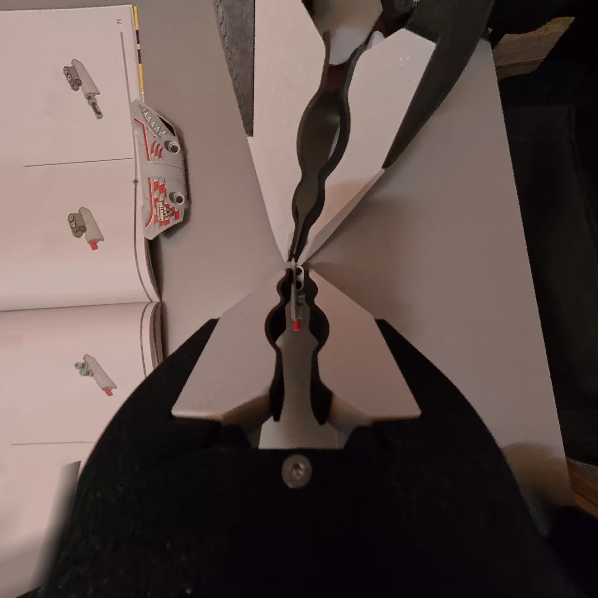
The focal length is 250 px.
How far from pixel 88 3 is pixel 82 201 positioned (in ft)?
0.429

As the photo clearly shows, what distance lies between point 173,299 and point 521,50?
35.9cm

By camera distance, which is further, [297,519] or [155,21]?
[155,21]

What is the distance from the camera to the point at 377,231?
0.172m

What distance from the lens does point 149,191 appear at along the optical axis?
0.153 meters

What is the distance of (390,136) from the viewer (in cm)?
10.2

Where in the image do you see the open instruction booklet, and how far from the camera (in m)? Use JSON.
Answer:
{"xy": [64, 181], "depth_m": 0.162}

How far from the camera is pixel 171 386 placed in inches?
2.79

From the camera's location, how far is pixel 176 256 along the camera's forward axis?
16.9 cm

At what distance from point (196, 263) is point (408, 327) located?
15.1cm

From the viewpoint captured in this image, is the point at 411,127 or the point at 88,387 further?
the point at 88,387

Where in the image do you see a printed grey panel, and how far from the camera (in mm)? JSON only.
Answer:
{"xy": [160, 171], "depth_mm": 155}

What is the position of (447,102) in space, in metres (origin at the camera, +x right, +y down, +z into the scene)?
(0.101, -0.134, 0.171)

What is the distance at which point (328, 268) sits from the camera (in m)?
0.171

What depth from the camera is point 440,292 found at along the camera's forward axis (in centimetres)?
17.3

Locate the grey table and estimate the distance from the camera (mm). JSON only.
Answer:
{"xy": [207, 200], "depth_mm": 169}

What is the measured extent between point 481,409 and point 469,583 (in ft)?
0.571

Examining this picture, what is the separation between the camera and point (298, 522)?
43 mm

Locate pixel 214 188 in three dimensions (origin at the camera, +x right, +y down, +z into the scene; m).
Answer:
(-0.057, -0.074, 0.169)

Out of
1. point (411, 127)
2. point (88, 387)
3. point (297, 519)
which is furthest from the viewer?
point (88, 387)
